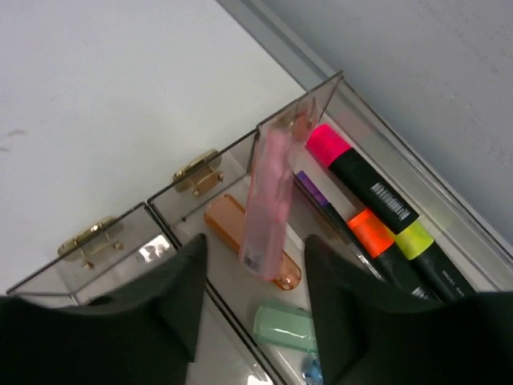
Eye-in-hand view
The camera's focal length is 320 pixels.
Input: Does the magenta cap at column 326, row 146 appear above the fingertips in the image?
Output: yes
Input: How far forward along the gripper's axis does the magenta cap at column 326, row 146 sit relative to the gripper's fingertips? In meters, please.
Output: 0.113 m
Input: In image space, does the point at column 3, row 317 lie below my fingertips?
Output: yes
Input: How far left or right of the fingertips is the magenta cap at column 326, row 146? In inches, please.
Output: 2.2 in right
